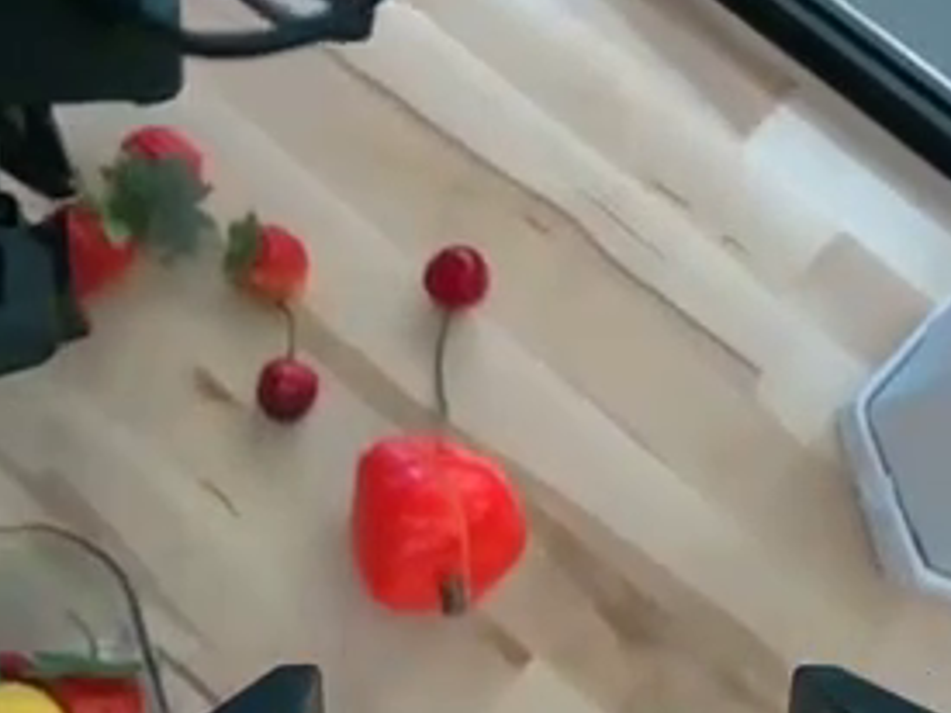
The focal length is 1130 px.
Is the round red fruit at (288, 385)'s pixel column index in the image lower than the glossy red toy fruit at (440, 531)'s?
yes
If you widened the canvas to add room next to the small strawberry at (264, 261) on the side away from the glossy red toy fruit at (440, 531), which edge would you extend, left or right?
left
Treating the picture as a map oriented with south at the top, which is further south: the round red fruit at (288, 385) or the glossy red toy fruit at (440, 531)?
the round red fruit
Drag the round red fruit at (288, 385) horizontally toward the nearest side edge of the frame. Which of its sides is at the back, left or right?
right
